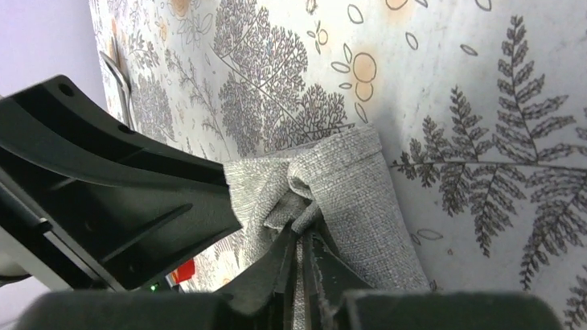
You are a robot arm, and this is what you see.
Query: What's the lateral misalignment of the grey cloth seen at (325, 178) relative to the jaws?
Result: About 9 mm to the right, I think.
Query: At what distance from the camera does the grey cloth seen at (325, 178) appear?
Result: Looks like 115 mm.
